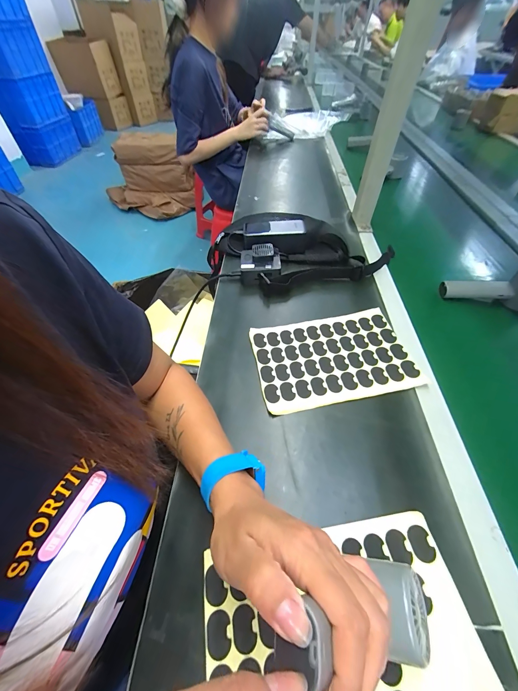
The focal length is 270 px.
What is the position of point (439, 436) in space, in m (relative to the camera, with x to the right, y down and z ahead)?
(0.217, 0.109, 0.326)

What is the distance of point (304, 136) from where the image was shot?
3.794 feet

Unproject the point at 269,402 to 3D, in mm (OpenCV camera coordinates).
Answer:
(14, 76, 368)

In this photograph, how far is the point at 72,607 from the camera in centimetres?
15.9

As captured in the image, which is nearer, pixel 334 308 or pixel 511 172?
pixel 334 308

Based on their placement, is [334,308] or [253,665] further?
[334,308]

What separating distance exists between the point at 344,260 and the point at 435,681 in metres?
0.56

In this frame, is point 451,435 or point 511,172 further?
point 511,172

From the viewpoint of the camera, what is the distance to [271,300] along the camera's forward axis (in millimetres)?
509

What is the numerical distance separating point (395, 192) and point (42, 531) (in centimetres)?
113.3

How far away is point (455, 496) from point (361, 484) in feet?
0.30

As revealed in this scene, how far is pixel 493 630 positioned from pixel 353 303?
412mm

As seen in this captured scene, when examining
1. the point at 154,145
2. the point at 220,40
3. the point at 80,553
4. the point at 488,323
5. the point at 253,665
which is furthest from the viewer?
the point at 154,145

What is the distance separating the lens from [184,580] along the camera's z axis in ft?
0.86

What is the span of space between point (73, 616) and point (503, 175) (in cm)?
162.8

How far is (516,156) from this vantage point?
991 mm

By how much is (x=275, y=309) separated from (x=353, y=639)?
429 mm

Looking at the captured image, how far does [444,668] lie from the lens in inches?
8.38

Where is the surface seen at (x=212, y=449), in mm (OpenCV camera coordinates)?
(-43, 97, 255)

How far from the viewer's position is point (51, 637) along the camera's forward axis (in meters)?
0.15

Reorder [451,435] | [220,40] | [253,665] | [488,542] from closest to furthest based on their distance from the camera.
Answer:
[253,665] → [488,542] → [451,435] → [220,40]

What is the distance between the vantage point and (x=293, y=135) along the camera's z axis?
3.839 feet

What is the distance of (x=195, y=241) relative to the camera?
84.98 inches
